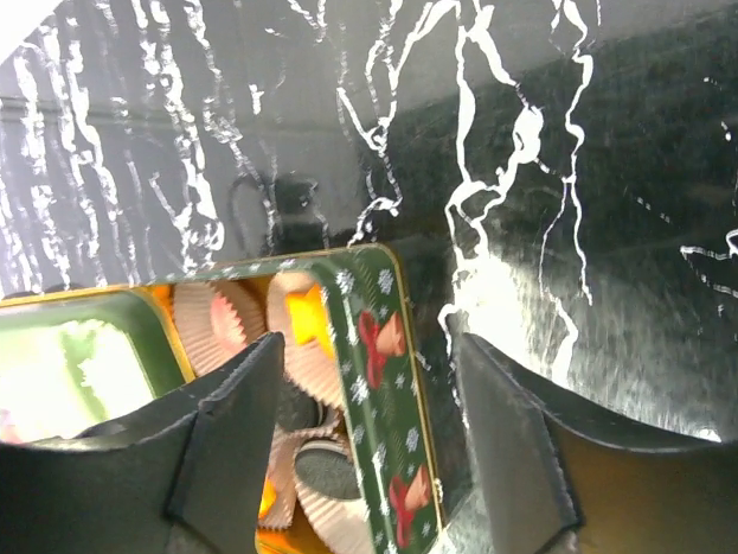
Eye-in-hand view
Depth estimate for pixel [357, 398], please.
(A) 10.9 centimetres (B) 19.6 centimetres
(B)
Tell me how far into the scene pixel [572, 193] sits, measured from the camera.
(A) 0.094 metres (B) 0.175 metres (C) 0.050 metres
(B)
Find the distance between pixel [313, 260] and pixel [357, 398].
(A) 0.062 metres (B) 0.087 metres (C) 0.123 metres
(A)
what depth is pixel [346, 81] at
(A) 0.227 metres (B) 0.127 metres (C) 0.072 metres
(A)
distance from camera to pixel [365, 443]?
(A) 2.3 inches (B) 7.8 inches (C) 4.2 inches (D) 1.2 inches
(B)
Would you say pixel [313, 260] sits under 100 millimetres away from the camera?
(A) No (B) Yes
(A)
